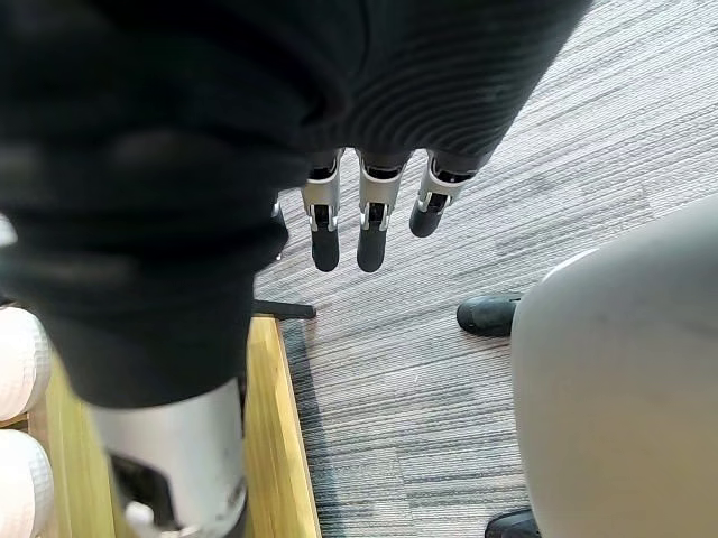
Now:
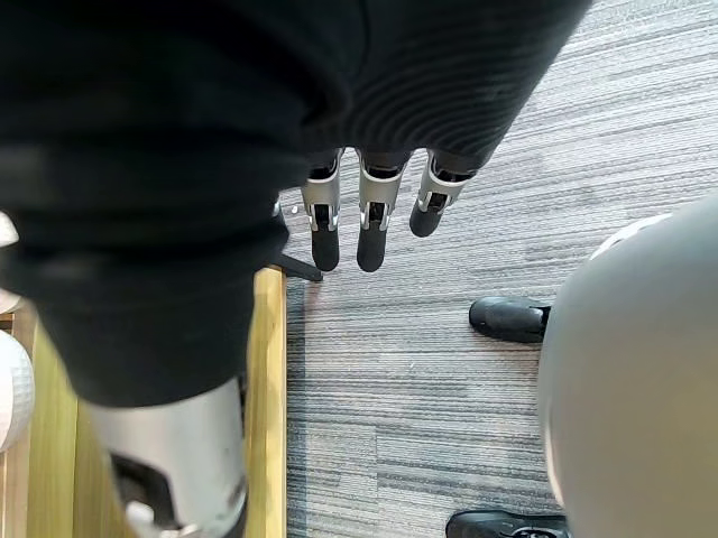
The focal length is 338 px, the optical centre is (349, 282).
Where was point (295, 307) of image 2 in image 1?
[296, 347]
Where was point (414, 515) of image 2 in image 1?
[452, 529]
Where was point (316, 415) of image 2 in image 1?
[337, 447]
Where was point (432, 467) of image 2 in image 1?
[458, 478]
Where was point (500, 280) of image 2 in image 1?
[479, 280]
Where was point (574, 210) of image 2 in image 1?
[531, 199]
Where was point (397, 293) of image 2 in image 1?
[387, 312]
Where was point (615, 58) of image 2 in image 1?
hidden
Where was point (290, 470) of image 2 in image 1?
[322, 508]
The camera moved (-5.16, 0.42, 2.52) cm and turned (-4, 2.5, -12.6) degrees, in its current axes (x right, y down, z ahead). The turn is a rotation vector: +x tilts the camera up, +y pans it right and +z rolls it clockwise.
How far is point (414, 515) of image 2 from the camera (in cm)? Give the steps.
In image 1: (452, 529)
Lens distortion: small
Without the rotation = (452, 529) rotated by (4, -2.5, 12.6) degrees = (381, 506)
Parallax in x = 381 - 414 = -33 px
Pixels from centre = 381 - 349 = 32 px
Depth = (focal length * move right - pixels from centre * move ahead) / parallax = (338 * (-5.16) - 32 * 2.52) / (-33) = (-1744.08 - 80.64) / (-33) = -1824.72 / (-33) = 55.3 cm
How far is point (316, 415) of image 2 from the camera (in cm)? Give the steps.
In image 1: (337, 447)
Lens distortion: small
Without the rotation = (337, 447) rotated by (4, -2.5, 12.6) degrees = (291, 412)
Parallax in x = 291 - 316 = -25 px
Pixels from centre = 291 - 349 = -58 px
Depth = (focal length * move right - pixels from centre * move ahead) / parallax = (338 * (-5.16) - (-58) * 2.52) / (-25) = (-1744.08 - (-146.16)) / (-25) = -1597.92 / (-25) = 63.9 cm
